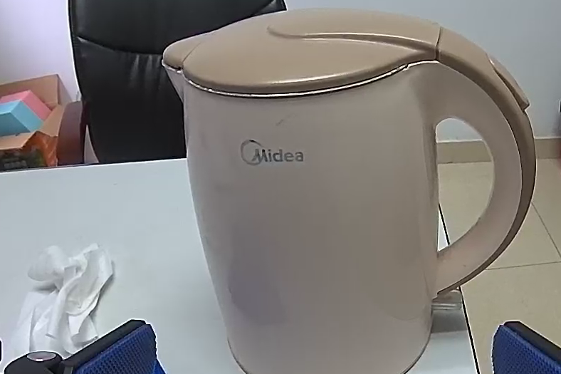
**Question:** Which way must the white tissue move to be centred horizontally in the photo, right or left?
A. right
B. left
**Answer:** A. right

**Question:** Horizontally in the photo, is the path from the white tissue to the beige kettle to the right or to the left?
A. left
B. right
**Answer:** B. right

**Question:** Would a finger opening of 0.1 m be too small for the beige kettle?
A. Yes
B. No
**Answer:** A. Yes

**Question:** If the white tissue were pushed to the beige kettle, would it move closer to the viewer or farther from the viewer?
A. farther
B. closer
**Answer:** B. closer

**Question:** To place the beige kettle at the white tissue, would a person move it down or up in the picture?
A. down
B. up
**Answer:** A. down

